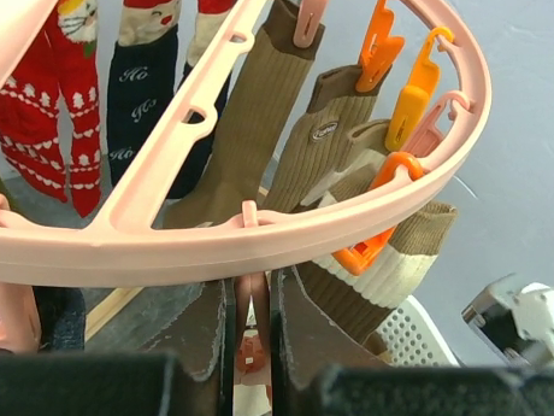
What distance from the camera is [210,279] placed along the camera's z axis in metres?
0.114

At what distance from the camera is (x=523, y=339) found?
0.220 metres

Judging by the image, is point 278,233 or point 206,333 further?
point 278,233

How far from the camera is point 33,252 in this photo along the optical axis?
9.6 cm

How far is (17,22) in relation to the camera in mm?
134

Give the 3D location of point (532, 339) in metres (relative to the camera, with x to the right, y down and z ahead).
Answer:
(0.116, 0.060, 0.216)

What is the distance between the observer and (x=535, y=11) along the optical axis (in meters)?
0.491

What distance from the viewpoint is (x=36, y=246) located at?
3.75 inches

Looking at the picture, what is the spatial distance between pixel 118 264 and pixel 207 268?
0.021 m

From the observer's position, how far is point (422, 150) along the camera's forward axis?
18.4 cm

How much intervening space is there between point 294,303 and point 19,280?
0.194ft

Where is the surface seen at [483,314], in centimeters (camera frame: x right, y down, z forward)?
(10.3, 5.3, 23.7)

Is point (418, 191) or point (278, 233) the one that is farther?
point (418, 191)

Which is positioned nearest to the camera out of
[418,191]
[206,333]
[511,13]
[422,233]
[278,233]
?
[206,333]

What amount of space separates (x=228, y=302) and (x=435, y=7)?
0.166m

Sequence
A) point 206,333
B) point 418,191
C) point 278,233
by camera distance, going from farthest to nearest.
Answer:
1. point 418,191
2. point 278,233
3. point 206,333

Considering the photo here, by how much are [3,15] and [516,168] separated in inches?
21.55

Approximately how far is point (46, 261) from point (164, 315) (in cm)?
45.8

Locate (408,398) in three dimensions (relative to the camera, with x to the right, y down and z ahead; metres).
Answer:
(0.009, 0.013, 0.033)

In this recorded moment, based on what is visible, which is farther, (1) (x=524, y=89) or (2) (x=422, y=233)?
(1) (x=524, y=89)

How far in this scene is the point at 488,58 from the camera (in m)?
0.535

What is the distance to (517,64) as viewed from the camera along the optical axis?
0.516 metres

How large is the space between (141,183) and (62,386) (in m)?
0.092
